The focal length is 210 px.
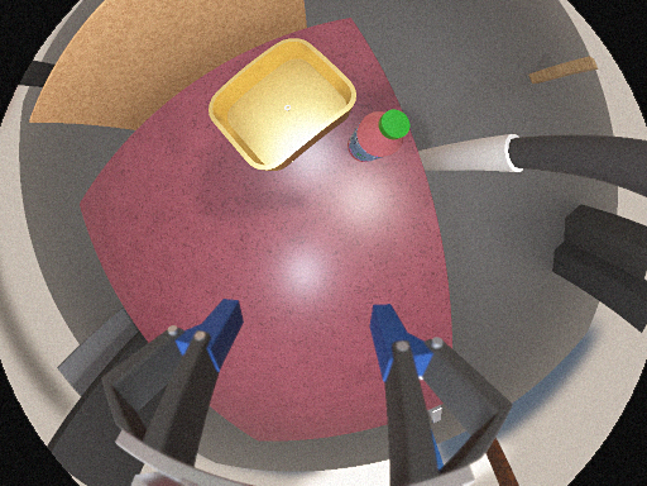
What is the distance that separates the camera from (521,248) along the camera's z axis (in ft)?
3.46

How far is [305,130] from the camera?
32.9cm

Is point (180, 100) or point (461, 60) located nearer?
point (180, 100)

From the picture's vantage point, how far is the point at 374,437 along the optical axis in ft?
5.76

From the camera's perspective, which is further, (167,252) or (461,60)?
(461,60)

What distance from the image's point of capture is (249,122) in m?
0.32

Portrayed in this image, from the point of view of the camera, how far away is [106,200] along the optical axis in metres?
0.35

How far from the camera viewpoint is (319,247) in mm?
394

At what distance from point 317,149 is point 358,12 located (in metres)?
1.14

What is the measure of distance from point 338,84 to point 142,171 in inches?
17.52

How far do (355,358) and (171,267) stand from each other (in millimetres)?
501

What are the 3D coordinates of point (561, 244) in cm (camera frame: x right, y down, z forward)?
(210.8, 1.7, 103.6)

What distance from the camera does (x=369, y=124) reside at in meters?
0.21

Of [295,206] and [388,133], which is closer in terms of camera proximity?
[388,133]

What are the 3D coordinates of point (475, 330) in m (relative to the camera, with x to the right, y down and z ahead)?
(1.165, 0.672, 1.250)

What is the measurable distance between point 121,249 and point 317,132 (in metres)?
0.57

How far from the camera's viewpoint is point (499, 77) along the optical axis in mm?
718

